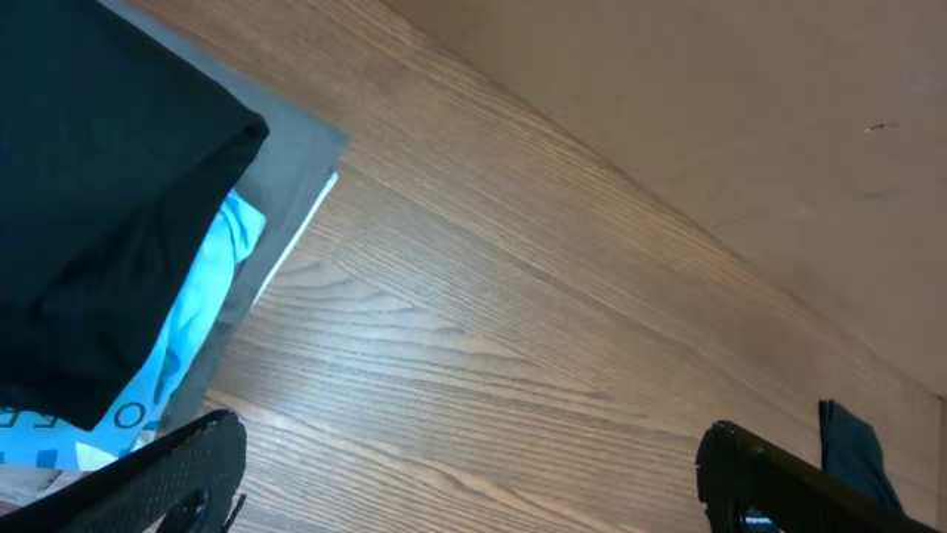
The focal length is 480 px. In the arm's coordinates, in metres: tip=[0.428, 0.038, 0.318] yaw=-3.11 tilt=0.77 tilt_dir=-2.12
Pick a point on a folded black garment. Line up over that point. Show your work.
Folded black garment: pixel (102, 193)
Spot straight below the gripper: (278, 367)
Error right in the image ≈ -0.103 m
Error up in the image ≈ 0.091 m
Image right, in the arm's axes = (cos(yaw), sin(yaw)) = (cos(-3.11), sin(-3.11)) = (-1.000, -0.032)
Image up, in the arm's axes = (-sin(yaw), cos(yaw)) = (0.032, -1.000)
Move = error right · image right + error up · image up = -0.103 · (-1.000, -0.032) + 0.091 · (0.032, -1.000) = (0.106, -0.088) m
Target = tip + move = (0.428, 0.038) + (0.106, -0.088) = (0.534, -0.050) m
Distance to move = √(0.106² + (-0.088)²) = 0.138 m
Lined up before the move (within 0.02 m)? 0.138 ≥ 0.02, so no
